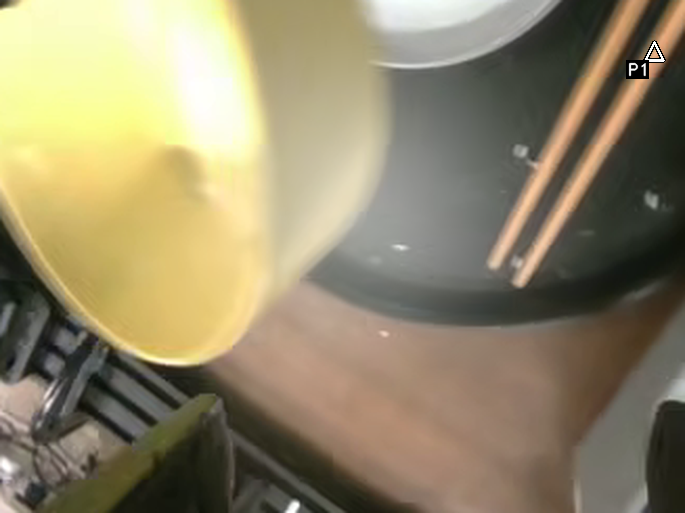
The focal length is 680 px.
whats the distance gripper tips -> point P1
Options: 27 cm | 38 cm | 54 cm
27 cm
